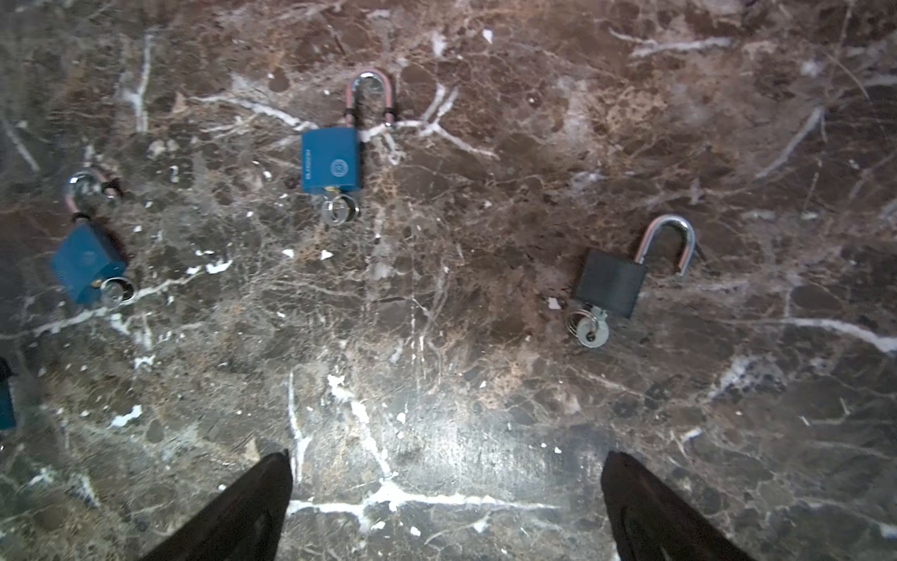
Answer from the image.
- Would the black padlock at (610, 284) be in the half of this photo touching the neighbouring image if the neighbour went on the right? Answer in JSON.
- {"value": "yes"}
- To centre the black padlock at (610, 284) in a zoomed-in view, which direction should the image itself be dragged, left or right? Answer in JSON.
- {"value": "left"}
